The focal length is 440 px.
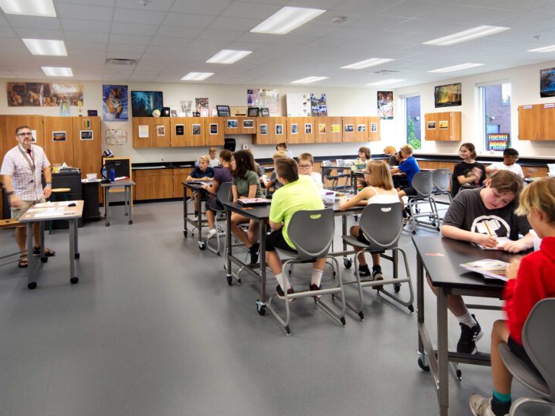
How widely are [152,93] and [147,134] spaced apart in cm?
106

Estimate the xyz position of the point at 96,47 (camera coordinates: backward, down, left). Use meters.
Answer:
(-6.82, -2.56, 2.90)

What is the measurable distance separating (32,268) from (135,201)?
6485 mm

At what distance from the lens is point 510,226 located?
109 inches

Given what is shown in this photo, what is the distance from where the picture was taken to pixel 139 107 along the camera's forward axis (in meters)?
10.6

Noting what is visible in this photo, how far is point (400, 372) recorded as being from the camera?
2.73 m

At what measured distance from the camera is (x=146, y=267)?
5.01 metres

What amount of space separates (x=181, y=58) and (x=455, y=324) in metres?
6.56

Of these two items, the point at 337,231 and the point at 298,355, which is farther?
the point at 337,231

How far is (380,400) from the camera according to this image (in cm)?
243

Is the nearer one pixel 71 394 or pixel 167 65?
pixel 71 394

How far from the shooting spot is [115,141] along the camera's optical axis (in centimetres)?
1053

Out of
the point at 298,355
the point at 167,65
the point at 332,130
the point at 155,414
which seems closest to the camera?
the point at 155,414

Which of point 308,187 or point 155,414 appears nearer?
point 155,414

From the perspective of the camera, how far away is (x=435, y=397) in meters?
2.48

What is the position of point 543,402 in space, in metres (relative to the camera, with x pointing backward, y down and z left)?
(-1.65, 0.70, -0.96)

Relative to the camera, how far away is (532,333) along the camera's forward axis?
160 cm

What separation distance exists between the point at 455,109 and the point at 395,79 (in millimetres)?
1727

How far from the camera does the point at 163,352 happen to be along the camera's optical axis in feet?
9.77

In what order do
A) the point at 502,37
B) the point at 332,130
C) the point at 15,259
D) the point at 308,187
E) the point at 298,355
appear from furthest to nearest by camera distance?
the point at 332,130
the point at 502,37
the point at 15,259
the point at 308,187
the point at 298,355

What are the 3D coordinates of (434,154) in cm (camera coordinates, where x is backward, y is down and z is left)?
(-1224, -148, -427)

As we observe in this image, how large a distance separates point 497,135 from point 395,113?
11.7ft

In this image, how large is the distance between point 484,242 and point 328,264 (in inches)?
102
